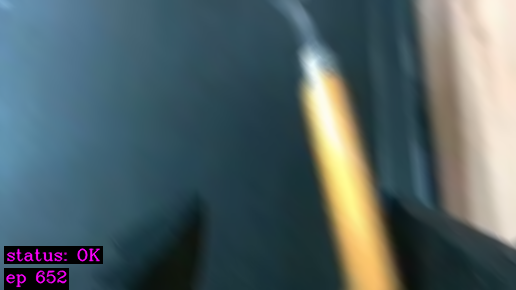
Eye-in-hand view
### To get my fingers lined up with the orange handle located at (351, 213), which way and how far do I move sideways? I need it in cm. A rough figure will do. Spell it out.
right one centimetre

